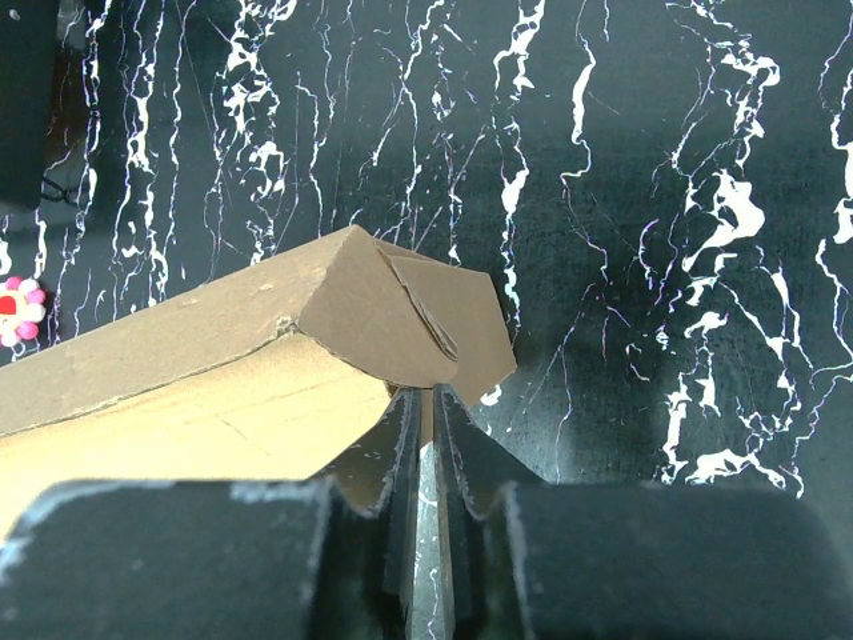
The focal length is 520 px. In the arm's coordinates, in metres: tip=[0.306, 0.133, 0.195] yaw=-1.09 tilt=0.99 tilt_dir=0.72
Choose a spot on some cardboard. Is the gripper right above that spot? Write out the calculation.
Cardboard: at (291, 326)
Spot straight below the gripper: (531, 379)
Error right in the image ≈ -0.019 m
Error up in the image ≈ 0.018 m
Image right, in the arm's axes = (cos(yaw), sin(yaw)) = (cos(-1.09), sin(-1.09)) = (0.462, -0.887)
Image up, in the arm's axes = (-sin(yaw), cos(yaw)) = (0.887, 0.462)
Move = error right × image right + error up × image up = -0.019 × (0.462, -0.887) + 0.018 × (0.887, 0.462) = (0.007, 0.025) m
New position = tip + move = (0.306, 0.133) + (0.007, 0.025) = (0.313, 0.158) m
Distance to move = √(0.007² + 0.025²) = 0.026 m
Lined up (within 0.02 m)? 0.026 ≥ 0.02, so no
